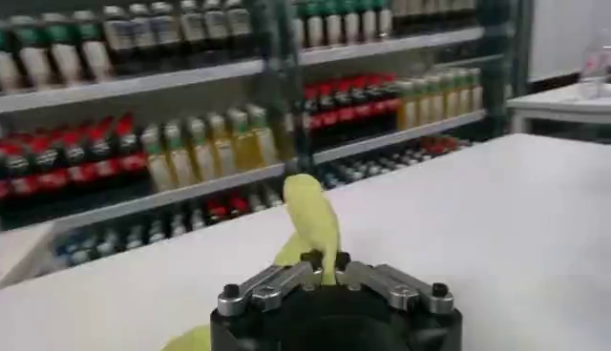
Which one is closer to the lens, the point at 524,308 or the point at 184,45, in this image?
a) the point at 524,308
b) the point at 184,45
a
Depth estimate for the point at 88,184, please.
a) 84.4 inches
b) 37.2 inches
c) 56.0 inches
b
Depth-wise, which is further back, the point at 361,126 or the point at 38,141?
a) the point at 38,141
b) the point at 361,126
b
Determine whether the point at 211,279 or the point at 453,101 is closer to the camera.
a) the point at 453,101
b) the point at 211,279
b
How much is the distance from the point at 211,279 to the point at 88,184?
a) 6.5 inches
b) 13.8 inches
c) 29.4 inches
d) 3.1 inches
c
